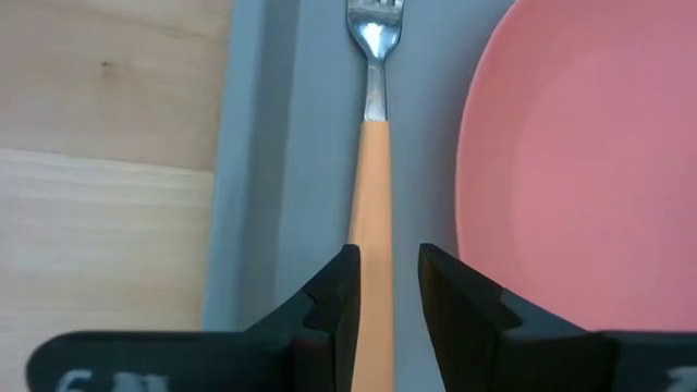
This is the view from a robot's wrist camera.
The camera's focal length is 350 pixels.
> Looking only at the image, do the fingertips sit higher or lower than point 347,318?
Higher
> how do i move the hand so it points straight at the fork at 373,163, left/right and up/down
Left 0.00 m and up 0.02 m
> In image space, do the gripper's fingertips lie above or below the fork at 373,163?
Below
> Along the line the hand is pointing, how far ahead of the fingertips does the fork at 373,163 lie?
Around 0.03 m
